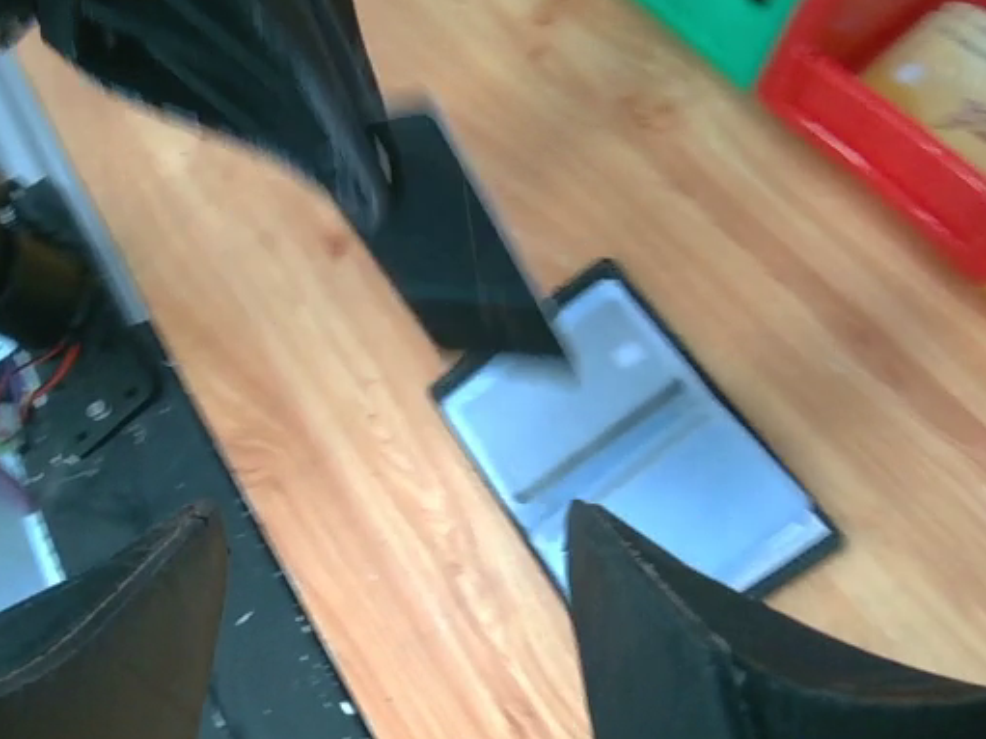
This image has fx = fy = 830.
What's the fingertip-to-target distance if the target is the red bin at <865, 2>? approx. 308mm
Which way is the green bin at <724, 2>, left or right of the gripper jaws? right
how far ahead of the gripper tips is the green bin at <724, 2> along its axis approx. 265mm
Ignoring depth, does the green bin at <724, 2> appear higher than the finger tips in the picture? yes
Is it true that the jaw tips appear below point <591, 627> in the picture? no
